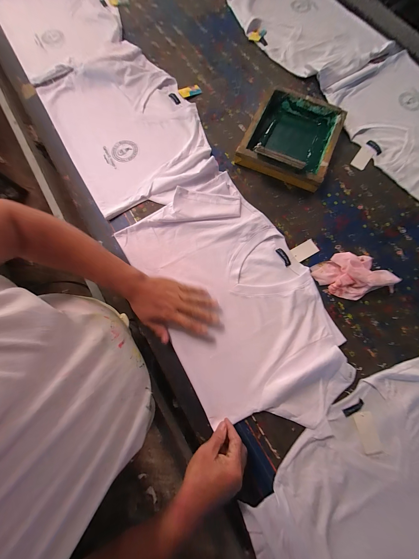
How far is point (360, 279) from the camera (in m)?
0.451
